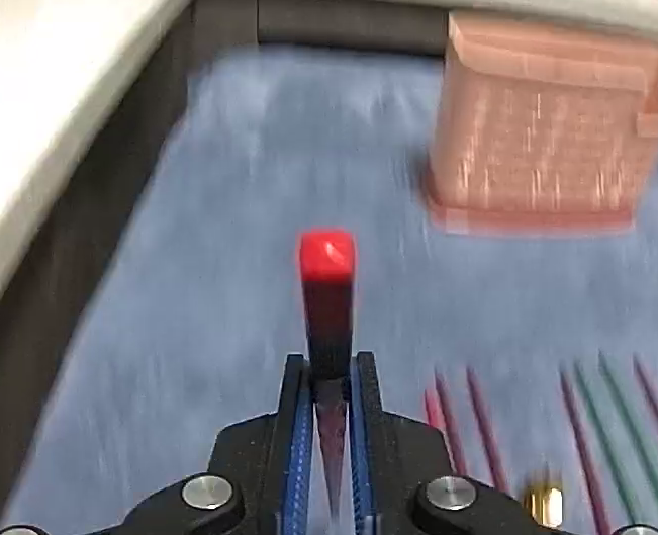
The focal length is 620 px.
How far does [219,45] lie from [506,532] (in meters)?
0.876

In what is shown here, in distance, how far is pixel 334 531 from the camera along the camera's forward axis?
314 mm

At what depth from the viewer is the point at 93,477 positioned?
326 millimetres

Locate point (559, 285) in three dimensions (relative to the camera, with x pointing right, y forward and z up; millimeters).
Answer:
(172, 445, -16)

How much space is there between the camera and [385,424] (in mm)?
102

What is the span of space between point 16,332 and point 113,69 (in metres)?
0.255

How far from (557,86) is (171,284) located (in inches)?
11.78

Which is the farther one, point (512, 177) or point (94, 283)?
point (94, 283)

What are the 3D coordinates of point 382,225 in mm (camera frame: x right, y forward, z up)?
(42, 481, 33)

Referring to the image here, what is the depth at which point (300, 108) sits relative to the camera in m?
0.585

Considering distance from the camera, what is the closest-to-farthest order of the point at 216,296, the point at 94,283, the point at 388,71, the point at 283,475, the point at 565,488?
the point at 283,475, the point at 565,488, the point at 216,296, the point at 94,283, the point at 388,71

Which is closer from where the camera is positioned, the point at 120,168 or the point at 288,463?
the point at 288,463

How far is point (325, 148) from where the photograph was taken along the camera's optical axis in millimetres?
544

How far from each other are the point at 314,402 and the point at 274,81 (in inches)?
21.43

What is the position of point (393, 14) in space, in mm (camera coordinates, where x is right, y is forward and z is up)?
(90, 802, 345)

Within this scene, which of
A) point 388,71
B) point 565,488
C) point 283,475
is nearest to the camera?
point 283,475

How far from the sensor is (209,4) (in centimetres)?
80.5

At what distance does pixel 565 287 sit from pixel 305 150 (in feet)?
0.821

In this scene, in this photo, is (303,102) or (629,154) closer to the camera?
(629,154)

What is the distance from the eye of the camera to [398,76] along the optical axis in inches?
25.21

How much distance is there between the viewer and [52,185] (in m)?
0.439

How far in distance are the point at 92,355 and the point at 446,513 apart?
348mm

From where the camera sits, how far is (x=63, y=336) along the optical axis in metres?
0.518
